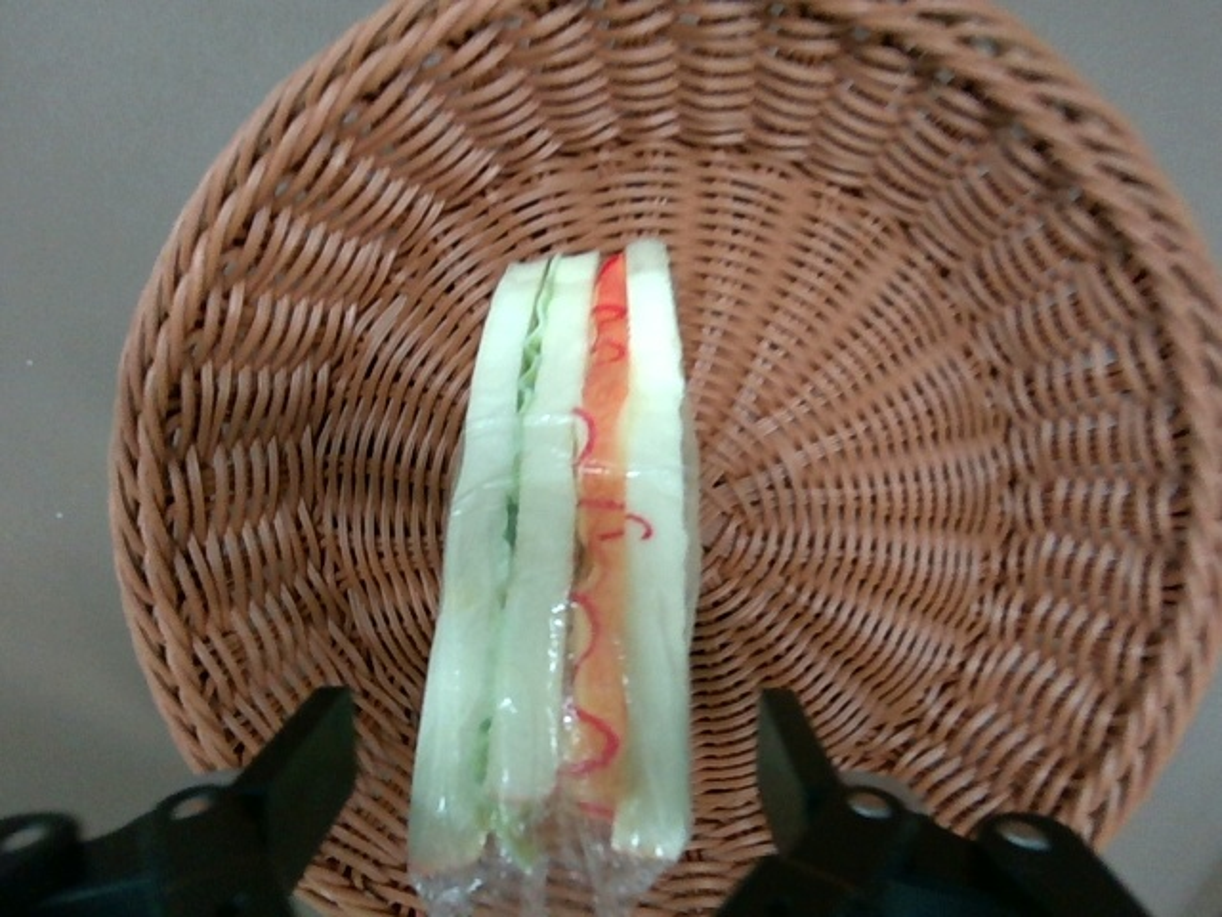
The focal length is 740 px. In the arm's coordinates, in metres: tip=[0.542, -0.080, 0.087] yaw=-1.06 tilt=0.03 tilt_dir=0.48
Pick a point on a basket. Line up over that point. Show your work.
Basket: pixel (951, 316)
Going straight down, the gripper lands at: (561, 705)
Gap right in the picture ~ 0.116 m
Gap up in the picture ~ 0.088 m
Picture right, in the arm's axes = (cos(yaw), sin(yaw)) = (cos(-1.06), sin(-1.06)) = (0.489, -0.872)
Picture up, in the arm's axes = (-sin(yaw), cos(yaw)) = (0.872, 0.489)
Move = gap right * picture right + gap up * picture up = 0.116 * (0.489, -0.872) + 0.088 * (0.872, 0.489) = (0.133, -0.058) m
Target = tip + move = (0.542, -0.080) + (0.133, -0.058) = (0.675, -0.138) m
Distance to move = sqrt(0.133**2 + (-0.058)**2) = 0.145 m
Lined up to begin with (within 0.02 m)? 0.145 >= 0.02, so no
